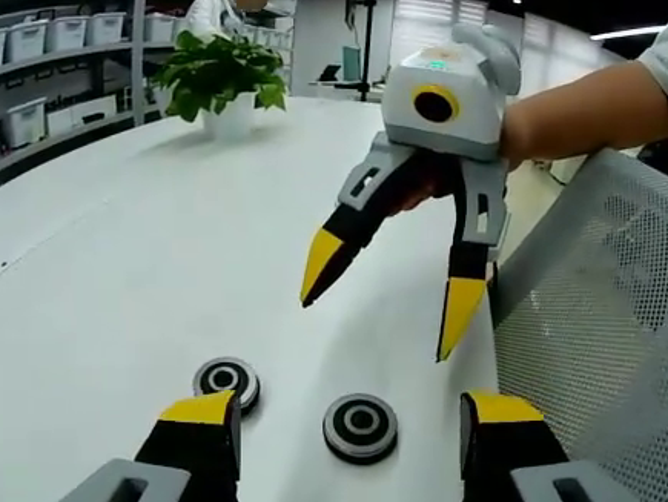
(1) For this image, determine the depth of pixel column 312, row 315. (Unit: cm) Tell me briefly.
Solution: It's about 26.3 centimetres away.
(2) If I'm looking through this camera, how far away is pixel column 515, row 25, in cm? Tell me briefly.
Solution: Estimated at 367.3 centimetres.
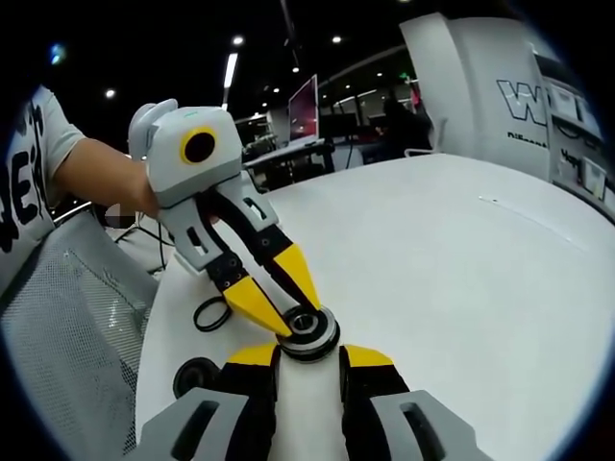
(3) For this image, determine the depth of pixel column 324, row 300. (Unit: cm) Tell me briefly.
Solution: It's about 17.1 centimetres away.
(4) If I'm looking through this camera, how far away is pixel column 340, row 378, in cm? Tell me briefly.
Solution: Estimated at 9.8 centimetres.
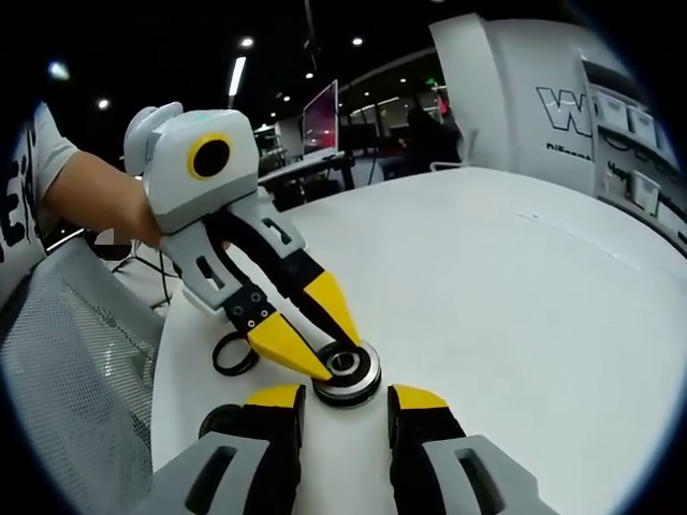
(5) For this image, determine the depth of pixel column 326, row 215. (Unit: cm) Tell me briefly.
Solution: It's about 46.4 centimetres away.
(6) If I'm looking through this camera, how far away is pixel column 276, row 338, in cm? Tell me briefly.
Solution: Estimated at 10.8 centimetres.
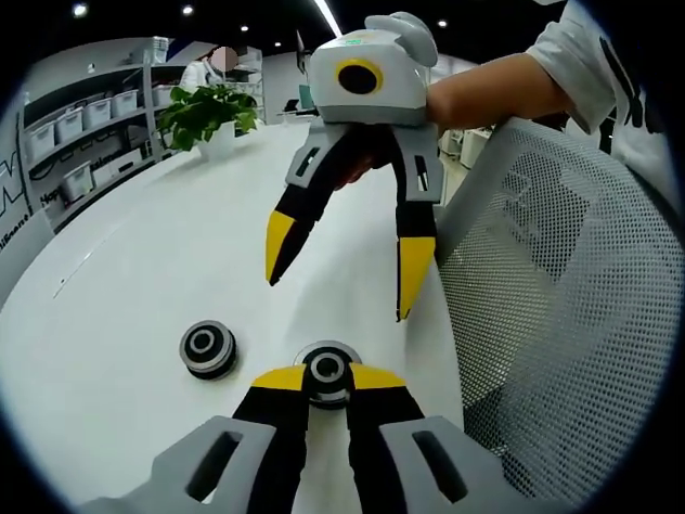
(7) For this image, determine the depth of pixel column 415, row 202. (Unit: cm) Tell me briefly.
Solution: It's about 12.8 centimetres away.
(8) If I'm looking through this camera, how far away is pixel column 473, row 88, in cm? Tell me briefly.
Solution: Estimated at 16.2 centimetres.
